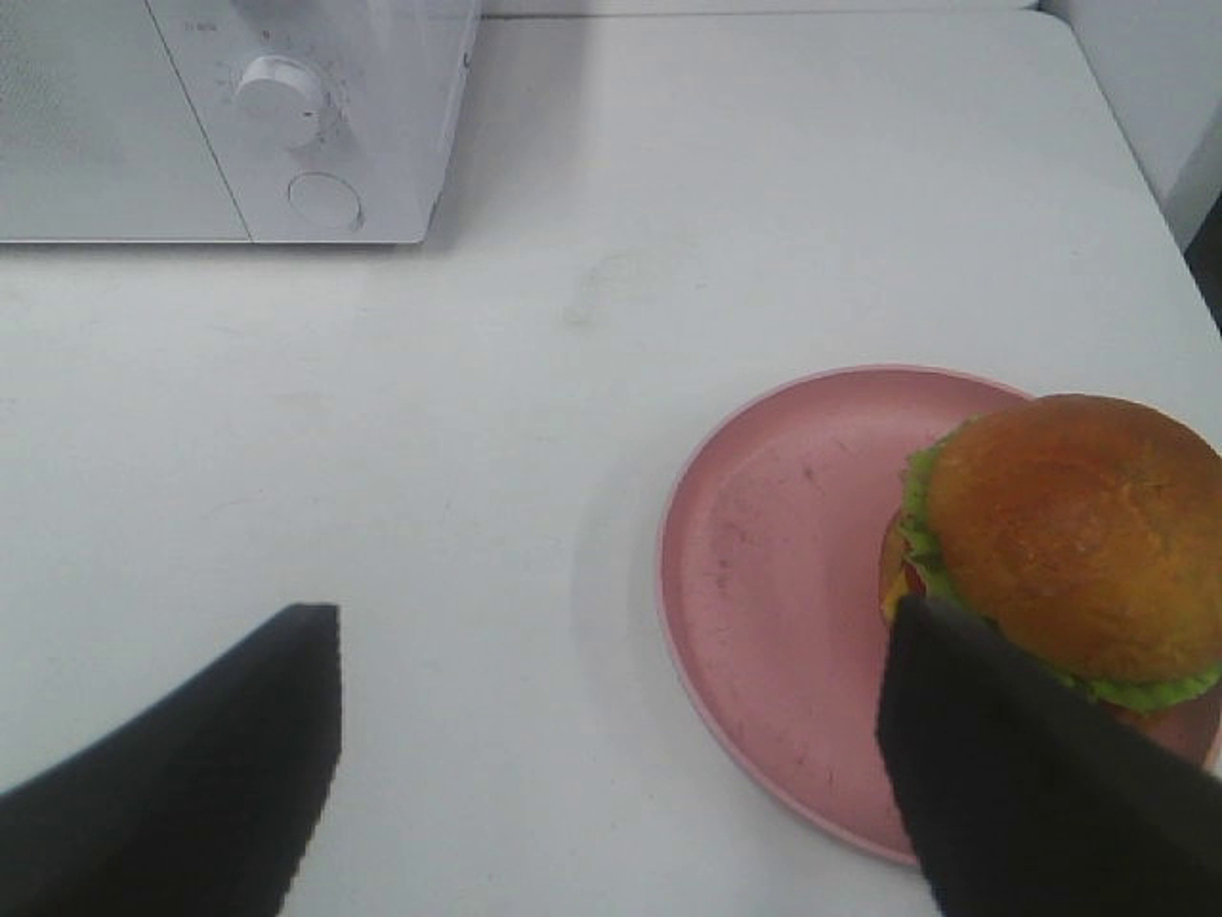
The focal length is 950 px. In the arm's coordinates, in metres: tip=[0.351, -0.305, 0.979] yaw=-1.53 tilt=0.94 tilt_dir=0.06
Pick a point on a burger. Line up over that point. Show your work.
Burger: pixel (1081, 535)
Where the gripper would land: (618, 900)
Gap right in the image ≈ 0.149 m
Gap up in the image ≈ 0.094 m
Image right, in the arm's axes = (cos(yaw), sin(yaw)) = (cos(-1.53), sin(-1.53)) = (0.041, -0.999)
Image up, in the arm's axes = (-sin(yaw), cos(yaw)) = (0.999, 0.041)
Move = gap right × image right + gap up × image up = 0.149 × (0.041, -0.999) + 0.094 × (0.999, 0.041) = (0.100, -0.145) m
New position = tip + move = (0.351, -0.305) + (0.100, -0.145) = (0.451, -0.450) m
Distance to move = √(0.100² + (-0.145)²) = 0.176 m
Already lined up (within 0.02 m)? 0.176 ≥ 0.02, so no
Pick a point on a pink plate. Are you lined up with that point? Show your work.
Pink plate: pixel (783, 554)
Where the gripper would land: (618, 900)
Gap right in the image ≈ 0.071 m
Gap up in the image ≈ 0.129 m
Image right, in the arm's axes = (cos(yaw), sin(yaw)) = (cos(-1.53), sin(-1.53)) = (0.041, -0.999)
Image up, in the arm's axes = (-sin(yaw), cos(yaw)) = (0.999, 0.041)
Move = gap right × image right + gap up × image up = 0.071 × (0.041, -0.999) + 0.129 × (0.999, 0.041) = (0.132, -0.066) m
New position = tip + move = (0.351, -0.305) + (0.132, -0.066) = (0.483, -0.371) m
Distance to move = √(0.132² + (-0.066)²) = 0.148 m
Lined up (within 0.02 m)? 0.148 ≥ 0.02, so no
